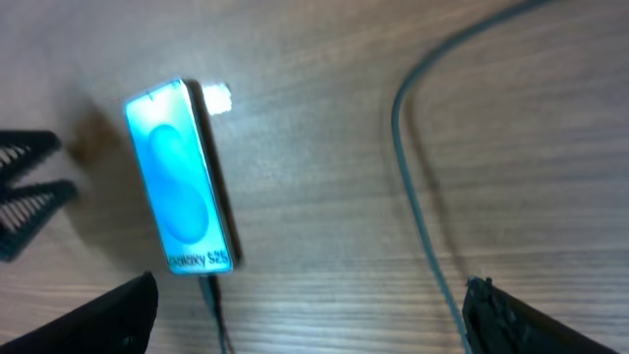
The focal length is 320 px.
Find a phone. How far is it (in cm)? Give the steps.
Position in the image: (173, 147)
Edges: (159, 85), (202, 273)
Size in pixels = sqrt((202 - 159)**2 + (273 - 85)**2) = 193 px
Actual size ~ 14.6 cm
Distance = focal length * actual size / size in pixels = 320 * 14.6 / 193 = 24.2 cm
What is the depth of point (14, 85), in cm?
31.4
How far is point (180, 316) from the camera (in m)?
0.277
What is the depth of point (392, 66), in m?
0.178
